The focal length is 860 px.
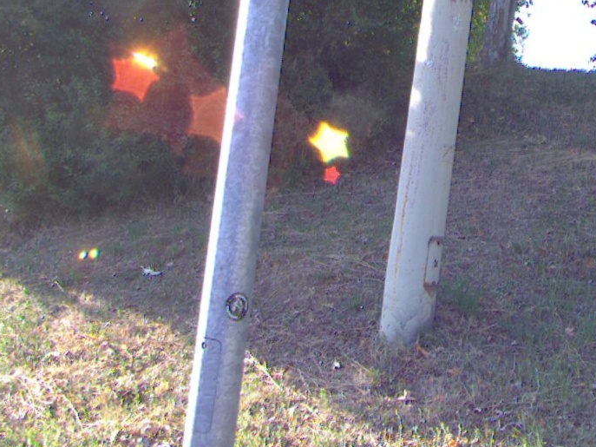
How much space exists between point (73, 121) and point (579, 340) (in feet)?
18.3

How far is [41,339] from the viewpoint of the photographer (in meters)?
6.66

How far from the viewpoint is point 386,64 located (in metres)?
10.4

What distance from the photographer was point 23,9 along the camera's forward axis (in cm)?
906

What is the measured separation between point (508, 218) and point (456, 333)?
2683 millimetres

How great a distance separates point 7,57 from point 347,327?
229 inches

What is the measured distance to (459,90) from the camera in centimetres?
563

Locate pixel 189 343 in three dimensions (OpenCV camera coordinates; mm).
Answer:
(-722, 799, 6147)

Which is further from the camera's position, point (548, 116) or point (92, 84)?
point (548, 116)

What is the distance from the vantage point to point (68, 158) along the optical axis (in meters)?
8.77

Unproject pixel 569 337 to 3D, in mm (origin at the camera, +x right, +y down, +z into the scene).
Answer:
(1805, 729, 5488)

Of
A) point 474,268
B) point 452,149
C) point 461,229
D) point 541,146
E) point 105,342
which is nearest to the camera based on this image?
point 452,149

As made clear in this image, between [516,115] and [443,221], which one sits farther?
[516,115]

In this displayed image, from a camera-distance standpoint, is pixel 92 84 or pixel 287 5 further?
pixel 92 84

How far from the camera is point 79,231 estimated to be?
9.06 meters

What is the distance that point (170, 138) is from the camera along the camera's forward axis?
9.79m

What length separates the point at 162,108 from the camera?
966 cm

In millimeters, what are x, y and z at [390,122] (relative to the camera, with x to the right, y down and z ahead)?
(1141, -1175, 10414)

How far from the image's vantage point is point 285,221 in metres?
8.63

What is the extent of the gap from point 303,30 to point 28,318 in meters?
4.60

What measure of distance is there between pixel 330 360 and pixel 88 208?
422cm

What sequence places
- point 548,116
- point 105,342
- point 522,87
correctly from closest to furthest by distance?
point 105,342, point 548,116, point 522,87

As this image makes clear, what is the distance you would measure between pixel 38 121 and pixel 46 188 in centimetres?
117
